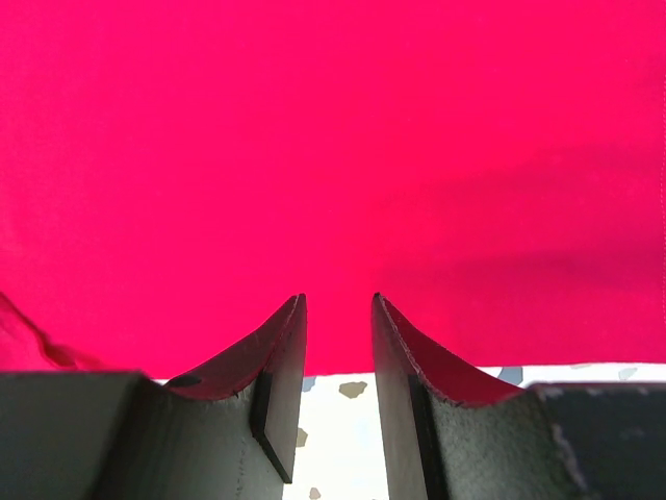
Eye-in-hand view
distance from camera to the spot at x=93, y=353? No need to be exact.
~32 centimetres
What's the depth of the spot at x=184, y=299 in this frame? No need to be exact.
~28 centimetres
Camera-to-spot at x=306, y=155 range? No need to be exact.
~22 centimetres
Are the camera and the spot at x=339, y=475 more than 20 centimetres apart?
Yep
